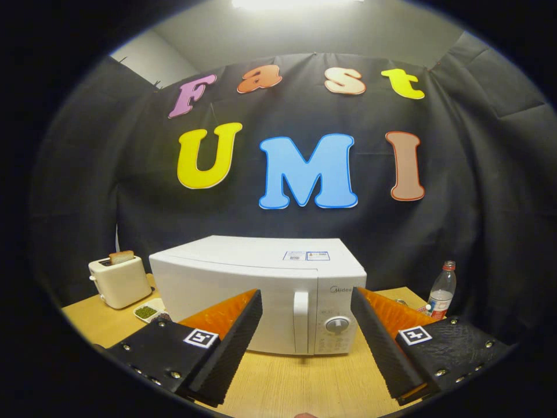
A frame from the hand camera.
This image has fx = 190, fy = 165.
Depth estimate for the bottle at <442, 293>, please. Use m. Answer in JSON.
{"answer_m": 0.231}

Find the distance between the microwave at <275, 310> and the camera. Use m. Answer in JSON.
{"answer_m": 0.246}

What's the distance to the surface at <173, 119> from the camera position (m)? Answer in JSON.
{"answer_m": 0.777}

